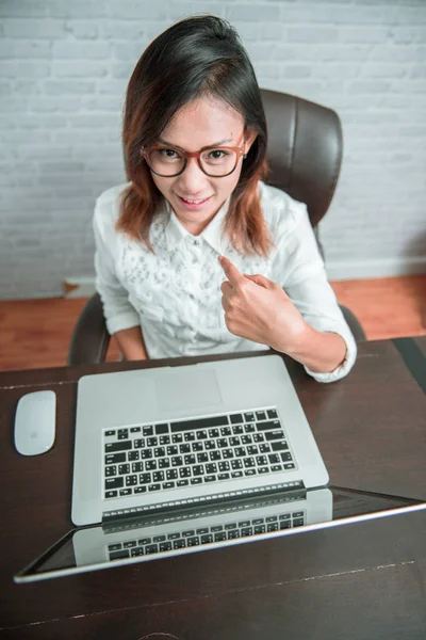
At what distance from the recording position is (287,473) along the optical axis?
2.65 ft

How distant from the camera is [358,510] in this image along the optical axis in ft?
2.51

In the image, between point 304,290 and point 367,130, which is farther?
point 367,130

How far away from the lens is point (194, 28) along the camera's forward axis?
0.80 m

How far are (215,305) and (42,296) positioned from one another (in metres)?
1.35

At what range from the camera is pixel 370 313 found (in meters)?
2.25

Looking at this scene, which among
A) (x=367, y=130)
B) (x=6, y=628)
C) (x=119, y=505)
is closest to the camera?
(x=6, y=628)

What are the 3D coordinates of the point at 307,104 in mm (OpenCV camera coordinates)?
(213, -487, 1146)

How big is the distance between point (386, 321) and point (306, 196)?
1.17 metres

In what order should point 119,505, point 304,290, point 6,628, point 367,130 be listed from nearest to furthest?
point 6,628 → point 119,505 → point 304,290 → point 367,130

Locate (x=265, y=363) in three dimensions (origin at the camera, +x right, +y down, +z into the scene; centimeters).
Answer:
(10, 8, 98)

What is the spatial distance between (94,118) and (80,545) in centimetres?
139

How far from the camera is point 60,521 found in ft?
2.48

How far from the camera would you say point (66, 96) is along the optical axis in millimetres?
1612

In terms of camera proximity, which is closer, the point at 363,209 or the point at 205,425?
the point at 205,425

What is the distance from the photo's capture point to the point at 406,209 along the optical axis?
82.5 inches

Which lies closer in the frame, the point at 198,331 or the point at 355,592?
the point at 355,592

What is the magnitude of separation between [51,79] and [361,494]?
147cm

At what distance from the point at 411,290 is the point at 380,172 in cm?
64

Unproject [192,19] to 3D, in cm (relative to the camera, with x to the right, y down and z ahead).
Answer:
(-3, -48, 82)

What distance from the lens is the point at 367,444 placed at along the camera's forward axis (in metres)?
0.86

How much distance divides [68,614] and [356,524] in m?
0.42

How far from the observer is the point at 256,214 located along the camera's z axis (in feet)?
3.44
